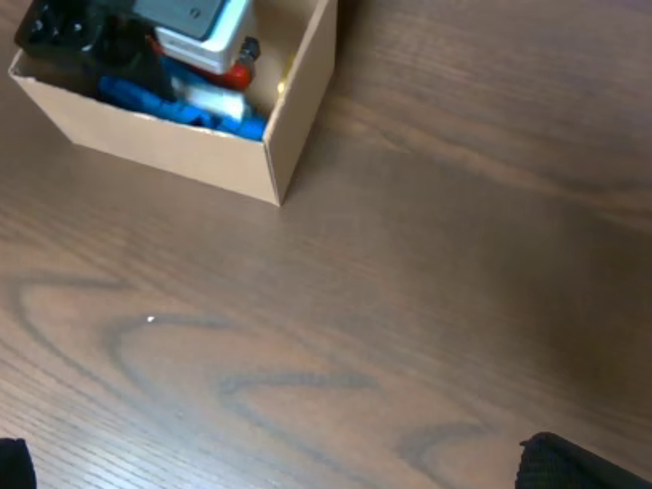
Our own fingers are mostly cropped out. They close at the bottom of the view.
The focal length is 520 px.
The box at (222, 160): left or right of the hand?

left

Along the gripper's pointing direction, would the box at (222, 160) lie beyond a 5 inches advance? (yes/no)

yes

